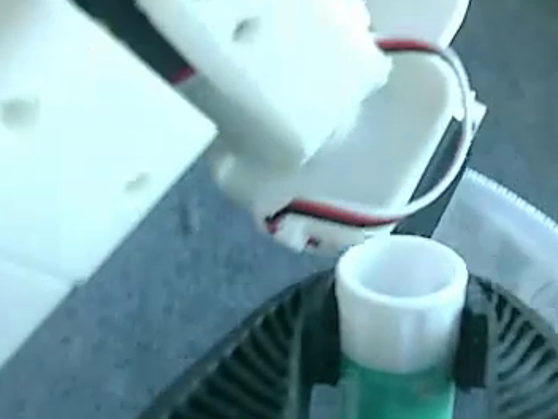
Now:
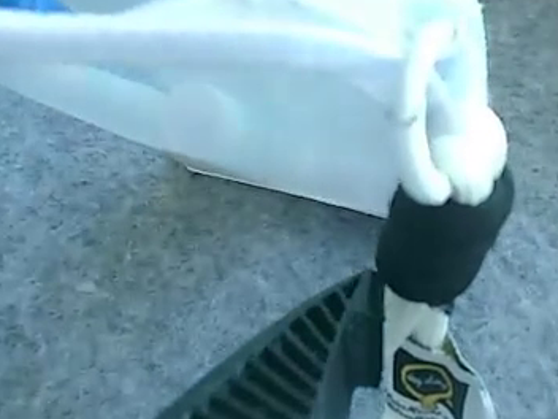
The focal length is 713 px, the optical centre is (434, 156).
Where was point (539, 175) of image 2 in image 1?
out of view
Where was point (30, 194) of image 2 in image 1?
hidden
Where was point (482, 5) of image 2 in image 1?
out of view
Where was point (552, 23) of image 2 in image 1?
out of view
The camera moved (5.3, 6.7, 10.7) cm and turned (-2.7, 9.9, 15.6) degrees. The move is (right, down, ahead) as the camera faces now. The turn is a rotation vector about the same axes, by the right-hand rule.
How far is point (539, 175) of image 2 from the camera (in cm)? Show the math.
Match in image 1: out of view, so can't triangulate
Estimated depth ≈ 31.3 cm
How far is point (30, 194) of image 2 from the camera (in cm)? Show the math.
Match in image 1: hidden, so can't triangulate
Estimated depth ≈ 28.0 cm
